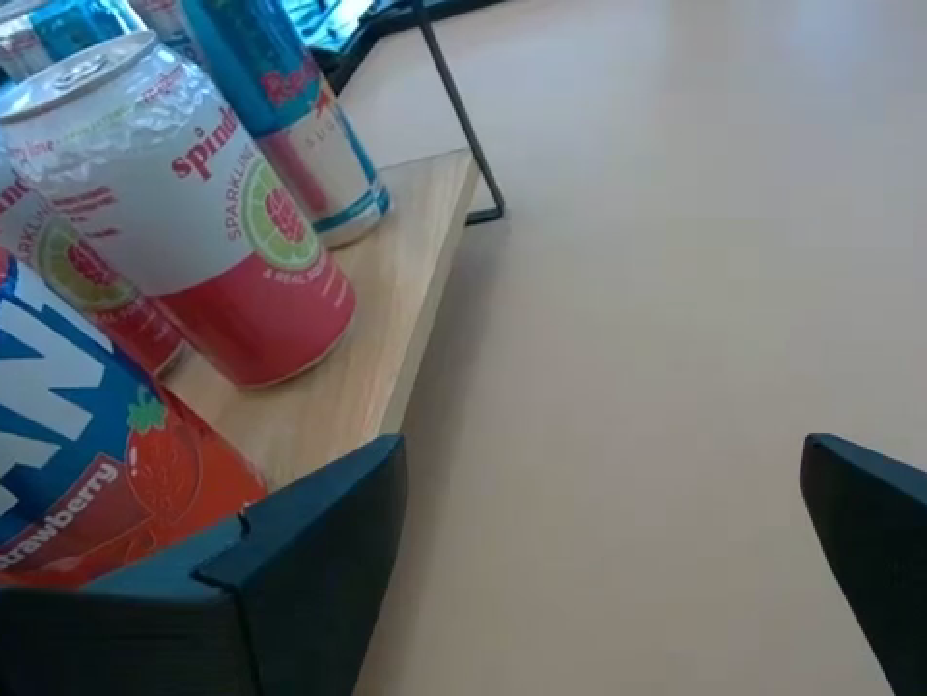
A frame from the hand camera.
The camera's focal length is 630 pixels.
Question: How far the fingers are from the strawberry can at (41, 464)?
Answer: Around 0.132 m.

